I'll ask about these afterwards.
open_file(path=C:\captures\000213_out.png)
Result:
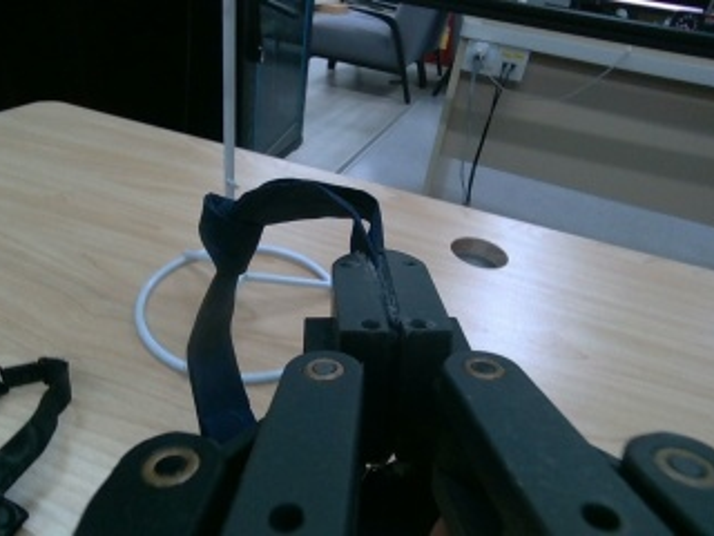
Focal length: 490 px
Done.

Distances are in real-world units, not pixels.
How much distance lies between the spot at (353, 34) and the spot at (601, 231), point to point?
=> Roughly 1843 mm in a straight line.
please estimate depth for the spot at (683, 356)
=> Estimated at 345 mm.
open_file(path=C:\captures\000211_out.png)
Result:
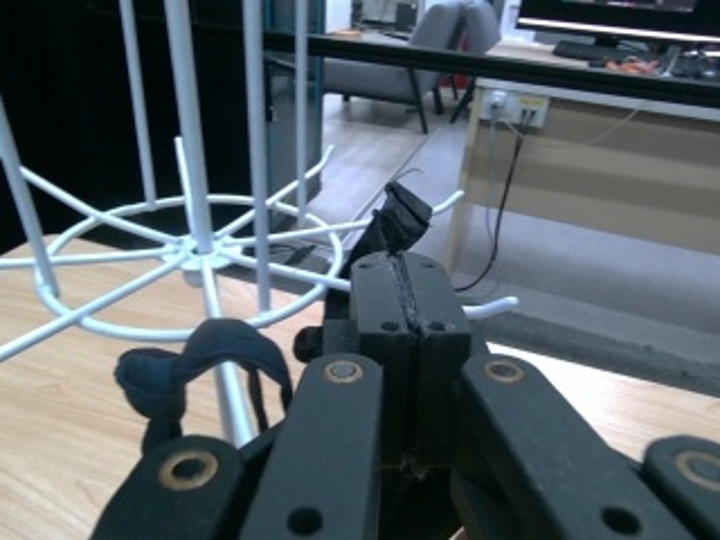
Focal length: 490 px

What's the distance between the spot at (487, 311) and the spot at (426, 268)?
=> Best guess: 22 mm.
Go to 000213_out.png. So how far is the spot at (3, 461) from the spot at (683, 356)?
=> Estimated: 401 mm.
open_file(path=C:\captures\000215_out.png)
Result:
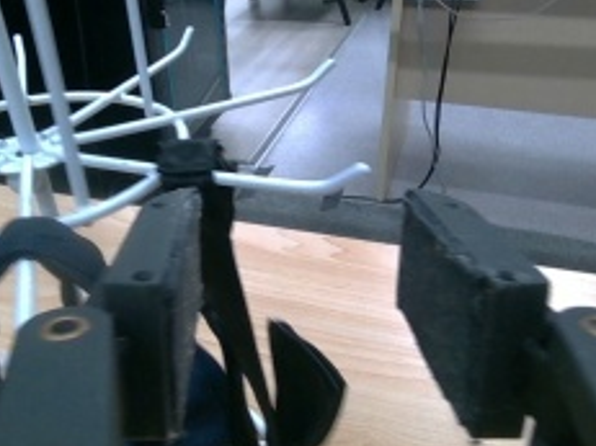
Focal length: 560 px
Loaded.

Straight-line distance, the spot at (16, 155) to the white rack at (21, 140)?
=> roughly 6 mm
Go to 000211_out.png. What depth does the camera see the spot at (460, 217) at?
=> It's 1537 mm away.
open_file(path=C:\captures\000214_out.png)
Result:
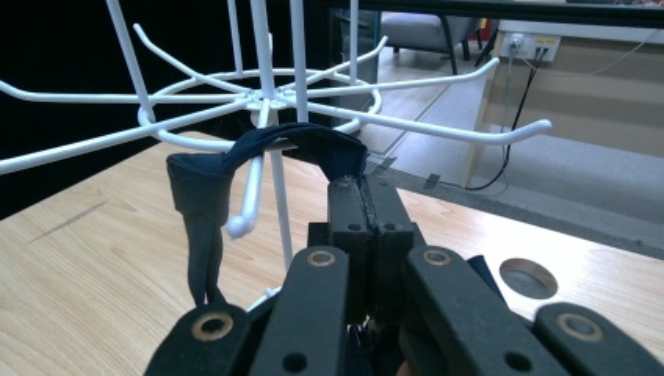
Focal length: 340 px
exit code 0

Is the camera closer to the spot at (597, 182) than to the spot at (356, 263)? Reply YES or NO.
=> NO
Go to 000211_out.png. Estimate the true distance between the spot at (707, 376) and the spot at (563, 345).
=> My estimate is 392 mm.
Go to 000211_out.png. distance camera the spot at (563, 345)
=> 1472 mm from the camera.
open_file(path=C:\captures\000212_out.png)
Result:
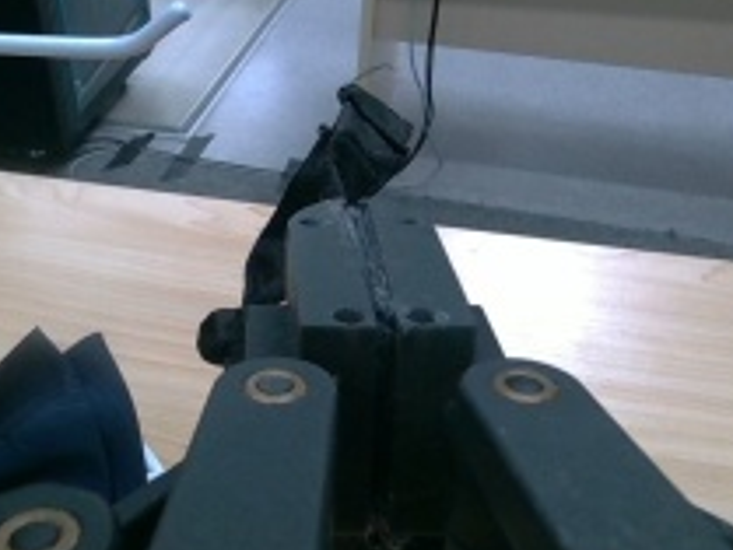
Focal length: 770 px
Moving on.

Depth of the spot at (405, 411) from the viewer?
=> Roughly 83 mm.
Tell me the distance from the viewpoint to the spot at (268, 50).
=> The camera is 2131 mm from the spot at (268, 50).
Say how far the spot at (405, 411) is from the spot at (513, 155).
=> Around 1758 mm, point to point.
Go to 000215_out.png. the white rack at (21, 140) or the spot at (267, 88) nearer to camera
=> The white rack at (21, 140) is nearer.
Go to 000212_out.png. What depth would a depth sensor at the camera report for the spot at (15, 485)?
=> The depth is 168 mm.
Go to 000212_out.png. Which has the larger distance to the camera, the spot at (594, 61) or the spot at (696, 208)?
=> I think the spot at (696, 208).
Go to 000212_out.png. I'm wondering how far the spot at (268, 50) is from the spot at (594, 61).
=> Somewhere around 1022 mm.
